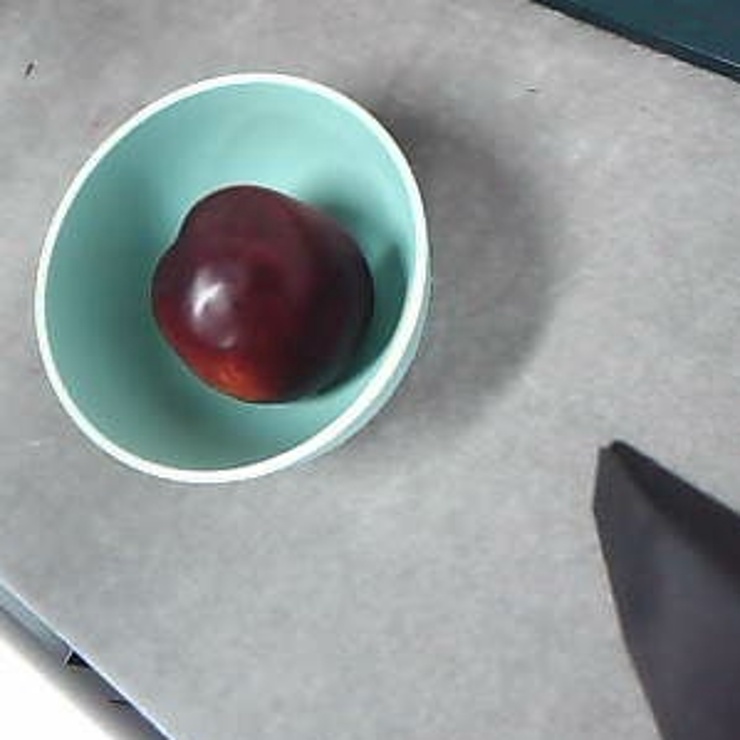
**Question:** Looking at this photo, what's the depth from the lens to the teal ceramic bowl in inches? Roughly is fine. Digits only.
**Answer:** 13

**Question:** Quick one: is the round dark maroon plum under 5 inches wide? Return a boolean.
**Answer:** True

